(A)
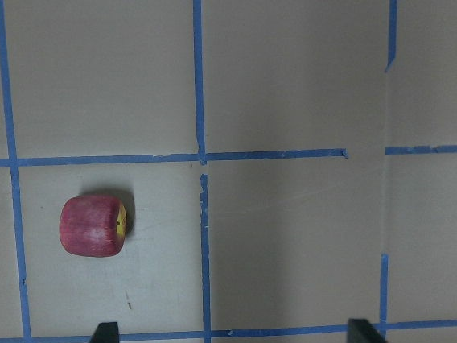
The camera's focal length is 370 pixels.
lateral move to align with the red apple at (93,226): 0.14 meters left.
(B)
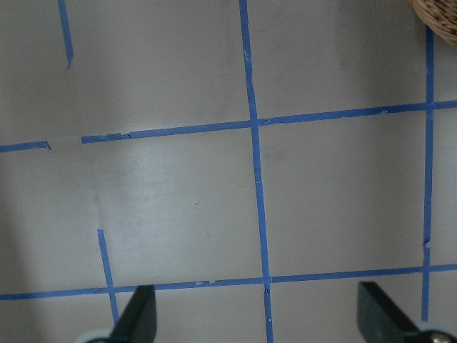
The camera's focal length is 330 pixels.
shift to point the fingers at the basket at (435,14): 0.21 meters right, 0.21 meters up.
